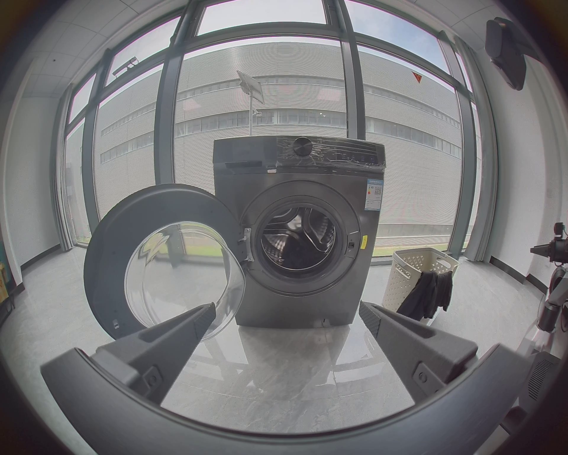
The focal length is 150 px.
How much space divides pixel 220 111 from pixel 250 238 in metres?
1.094

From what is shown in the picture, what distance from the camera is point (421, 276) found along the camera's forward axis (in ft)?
1.669

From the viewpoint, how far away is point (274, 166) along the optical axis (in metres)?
0.456

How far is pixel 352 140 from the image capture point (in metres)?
0.435

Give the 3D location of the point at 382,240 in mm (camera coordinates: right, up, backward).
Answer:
(897, -115, -1253)

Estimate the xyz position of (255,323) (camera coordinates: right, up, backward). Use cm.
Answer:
(-13.9, -46.6, -67.2)

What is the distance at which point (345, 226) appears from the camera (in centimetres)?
52.6

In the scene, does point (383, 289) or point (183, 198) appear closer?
point (183, 198)

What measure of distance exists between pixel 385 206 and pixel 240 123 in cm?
133.2

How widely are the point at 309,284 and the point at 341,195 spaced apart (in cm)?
36.4

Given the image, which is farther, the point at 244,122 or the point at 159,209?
the point at 244,122

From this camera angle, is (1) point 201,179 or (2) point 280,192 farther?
(1) point 201,179

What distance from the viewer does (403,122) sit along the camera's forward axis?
916mm

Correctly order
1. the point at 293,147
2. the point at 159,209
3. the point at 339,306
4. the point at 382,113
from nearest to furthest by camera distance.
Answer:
1. the point at 159,209
2. the point at 293,147
3. the point at 339,306
4. the point at 382,113

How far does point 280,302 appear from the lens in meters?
0.621

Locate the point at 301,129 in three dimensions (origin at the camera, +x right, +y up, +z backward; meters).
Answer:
(0.134, 0.713, -1.000)

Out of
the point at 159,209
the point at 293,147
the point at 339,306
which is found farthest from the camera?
the point at 339,306

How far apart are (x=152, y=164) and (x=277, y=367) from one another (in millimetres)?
1602

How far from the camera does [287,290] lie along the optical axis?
1.986ft

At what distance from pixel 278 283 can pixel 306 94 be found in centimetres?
127.4

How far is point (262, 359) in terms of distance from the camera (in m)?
0.525

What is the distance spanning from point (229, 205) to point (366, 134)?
3.714 ft

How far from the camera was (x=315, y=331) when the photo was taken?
66.6 cm
